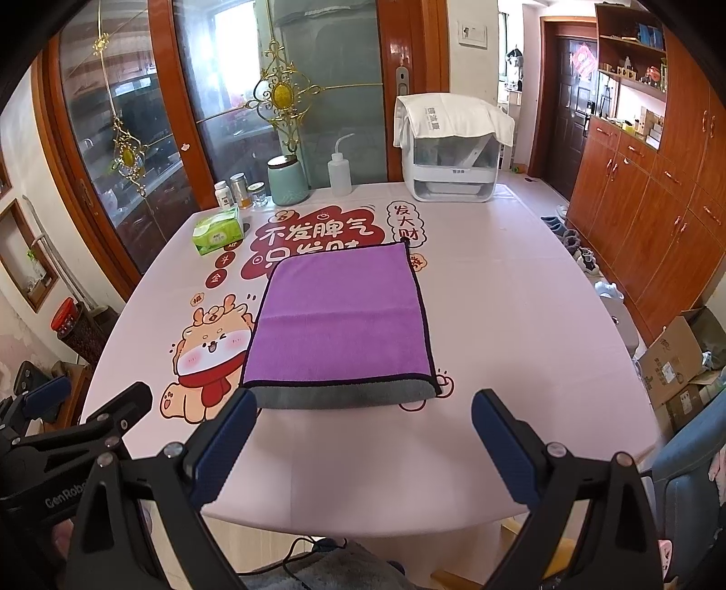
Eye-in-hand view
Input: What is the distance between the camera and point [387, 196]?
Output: Roughly 0.755 meters.
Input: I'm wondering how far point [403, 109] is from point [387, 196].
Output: Roughly 0.266 meters.
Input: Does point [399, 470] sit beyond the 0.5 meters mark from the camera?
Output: Nope.
